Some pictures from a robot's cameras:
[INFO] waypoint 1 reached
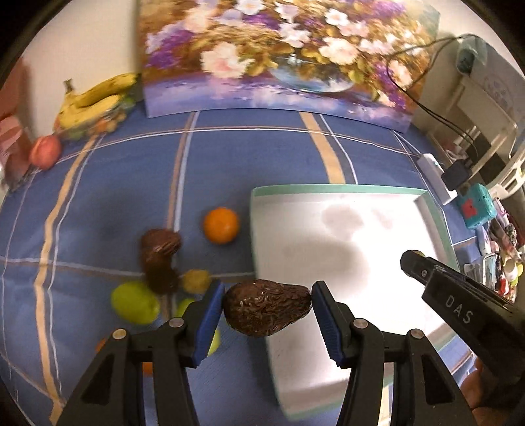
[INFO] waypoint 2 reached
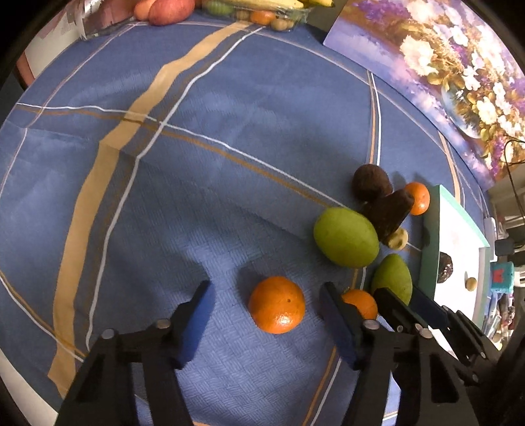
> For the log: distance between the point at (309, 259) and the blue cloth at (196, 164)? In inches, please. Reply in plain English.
About 4.3 inches.
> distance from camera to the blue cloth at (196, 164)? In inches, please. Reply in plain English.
The camera is 5.3 inches from the blue cloth at (196, 164).
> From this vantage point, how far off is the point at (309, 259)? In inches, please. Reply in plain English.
I'd say 5.7 inches.
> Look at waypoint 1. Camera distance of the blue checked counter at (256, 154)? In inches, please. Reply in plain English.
Depth: 10.4 inches.
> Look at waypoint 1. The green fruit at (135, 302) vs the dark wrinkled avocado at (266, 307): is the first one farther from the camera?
yes
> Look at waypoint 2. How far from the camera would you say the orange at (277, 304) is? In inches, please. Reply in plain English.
About 4.2 inches from the camera.
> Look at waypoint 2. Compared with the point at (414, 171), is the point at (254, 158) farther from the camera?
no
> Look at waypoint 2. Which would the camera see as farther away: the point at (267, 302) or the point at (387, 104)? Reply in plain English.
The point at (387, 104) lies farther out.
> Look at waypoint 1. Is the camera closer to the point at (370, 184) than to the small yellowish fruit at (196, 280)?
no
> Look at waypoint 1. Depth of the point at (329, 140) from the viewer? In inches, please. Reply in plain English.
About 11.8 inches.
